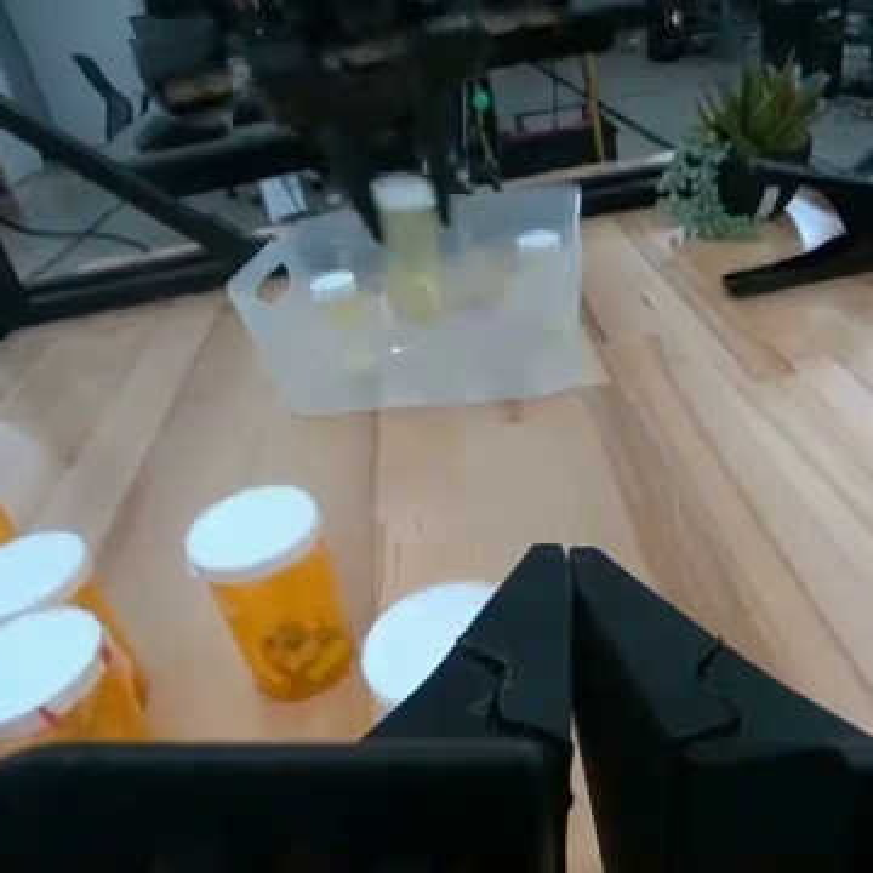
Question: Reading the image from right to left, which do you come to first, the white-capped amber medicine bottle at (258, 556) or the bottle cap at (27, 670)? Return JSON.
Answer: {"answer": "the white-capped amber medicine bottle"}

Question: Listing them left to right as the camera sees them, which should I name first, the white-capped amber medicine bottle at (258, 556) or the bottle cap at (27, 670)? Return JSON.
Answer: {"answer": "the bottle cap"}

